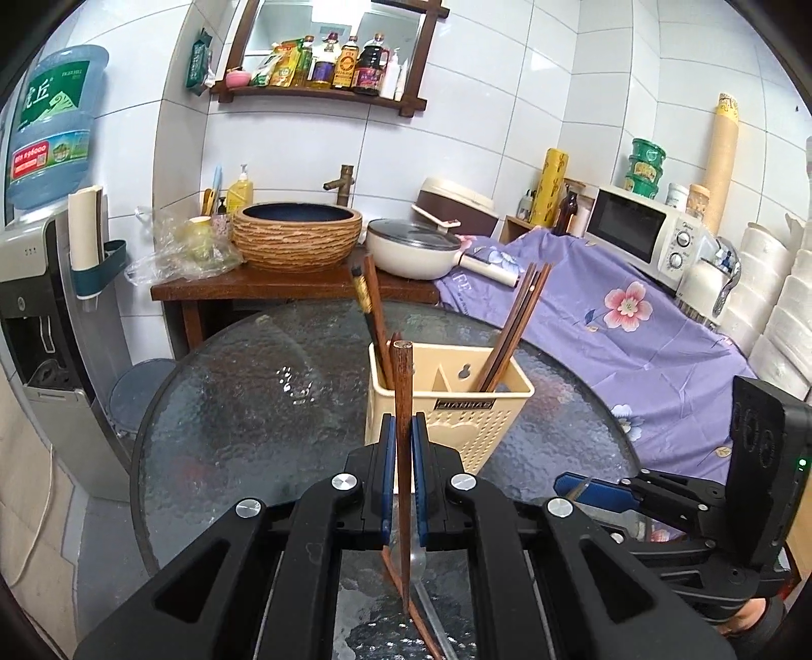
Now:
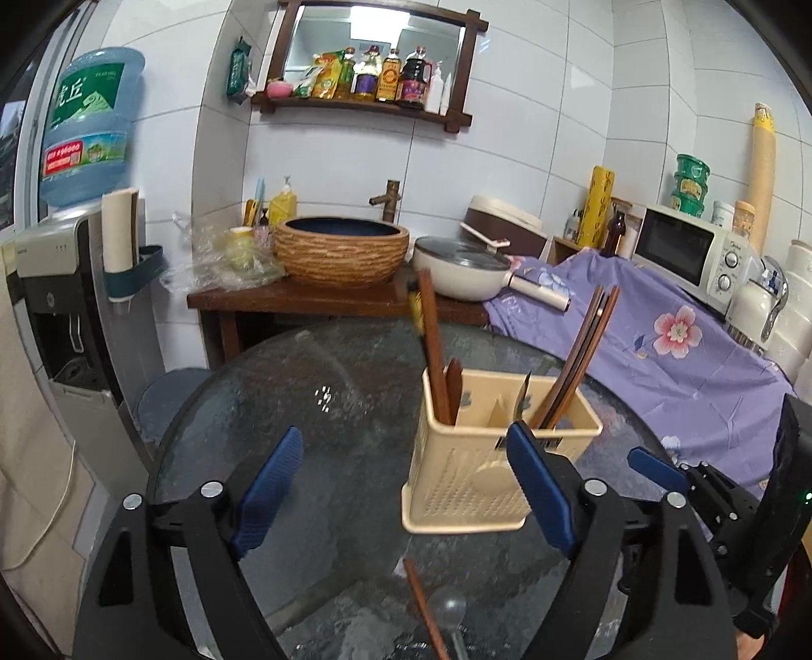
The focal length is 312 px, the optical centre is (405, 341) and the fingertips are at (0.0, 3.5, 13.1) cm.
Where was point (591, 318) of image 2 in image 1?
[524, 293]
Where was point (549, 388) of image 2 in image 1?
[486, 356]
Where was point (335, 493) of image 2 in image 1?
[300, 463]
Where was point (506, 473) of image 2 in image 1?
[447, 432]
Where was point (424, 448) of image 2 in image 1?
[373, 412]
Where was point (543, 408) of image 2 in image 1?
[481, 375]
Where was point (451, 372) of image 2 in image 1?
[393, 344]
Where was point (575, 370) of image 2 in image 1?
[509, 340]
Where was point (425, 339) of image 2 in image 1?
[372, 316]
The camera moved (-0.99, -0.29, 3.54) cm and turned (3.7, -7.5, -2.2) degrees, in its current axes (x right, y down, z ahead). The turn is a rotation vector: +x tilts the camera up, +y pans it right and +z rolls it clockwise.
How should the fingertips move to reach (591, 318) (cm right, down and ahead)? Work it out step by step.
Match in image 1: (524, 293)
Lens distortion: too large to triangulate
Depth: about 25.6 cm
Right of the camera: about 17.5 cm
Down from the camera: about -2.2 cm
Offset = (right, down, depth) - fingertips = (17.5, -2.2, 25.6) - (0.0, 3.5, 13.1) = (17.5, -5.7, 12.5) cm
Between the fingers? no
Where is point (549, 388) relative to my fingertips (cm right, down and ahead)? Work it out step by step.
Match in image 1: (486, 356)
Lens distortion: too large to triangulate
Depth: about 26.5 cm
Right of the camera: about 13.3 cm
Down from the camera: about 4.3 cm
Offset = (right, down, depth) - fingertips = (13.3, 4.3, 26.5) - (0.0, 3.5, 13.1) = (13.3, 0.8, 13.4) cm
Between the fingers? no
